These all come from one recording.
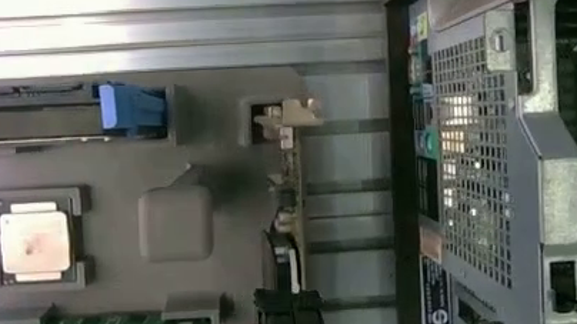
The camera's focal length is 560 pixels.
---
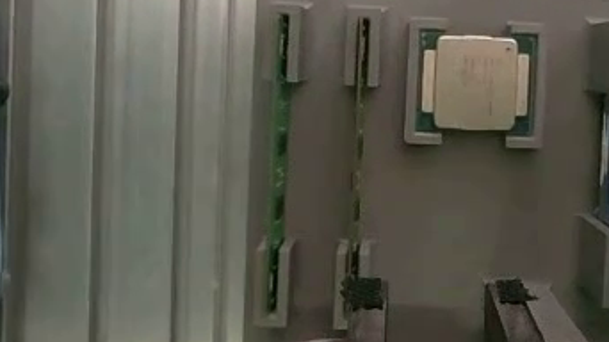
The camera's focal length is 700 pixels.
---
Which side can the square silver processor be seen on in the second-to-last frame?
left

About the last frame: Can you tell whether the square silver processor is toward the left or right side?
right

